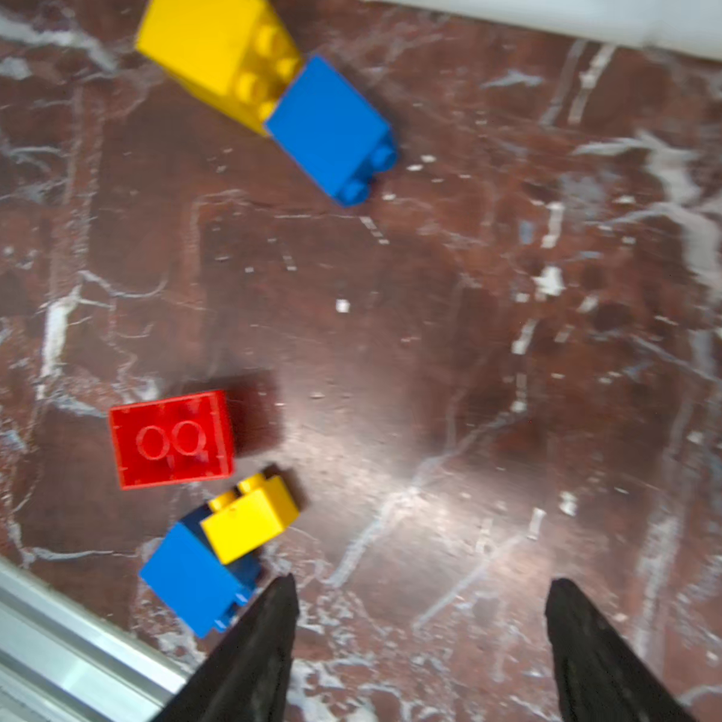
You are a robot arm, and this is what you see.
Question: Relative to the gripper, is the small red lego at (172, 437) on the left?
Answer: yes

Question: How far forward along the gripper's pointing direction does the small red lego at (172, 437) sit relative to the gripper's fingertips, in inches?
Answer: 2.9 in

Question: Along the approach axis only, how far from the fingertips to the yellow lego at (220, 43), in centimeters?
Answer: 10.7 cm

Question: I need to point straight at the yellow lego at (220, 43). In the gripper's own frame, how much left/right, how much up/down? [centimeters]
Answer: left 6.4 cm; up 11.6 cm

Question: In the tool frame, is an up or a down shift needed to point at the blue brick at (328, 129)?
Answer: up

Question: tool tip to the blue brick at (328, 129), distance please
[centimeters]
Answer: 14.6 cm

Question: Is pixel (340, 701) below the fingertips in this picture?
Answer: yes

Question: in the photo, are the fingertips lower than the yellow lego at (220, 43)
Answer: yes

